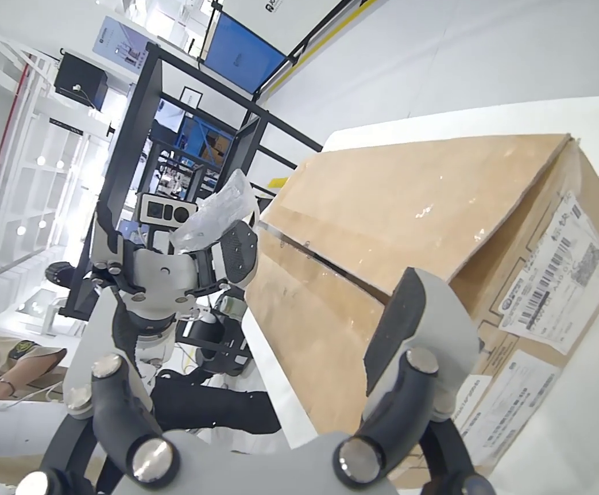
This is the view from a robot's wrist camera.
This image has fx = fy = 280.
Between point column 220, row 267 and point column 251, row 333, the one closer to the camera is point column 220, row 267.
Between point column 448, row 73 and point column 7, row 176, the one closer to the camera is point column 448, row 73.
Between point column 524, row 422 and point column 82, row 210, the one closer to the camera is point column 524, row 422.
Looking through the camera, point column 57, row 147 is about 13.7 feet away.
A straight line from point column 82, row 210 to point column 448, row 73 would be 18.5 feet long.
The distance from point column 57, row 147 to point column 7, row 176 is 2.8 feet.
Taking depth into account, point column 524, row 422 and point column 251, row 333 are 1.9 feet apart.
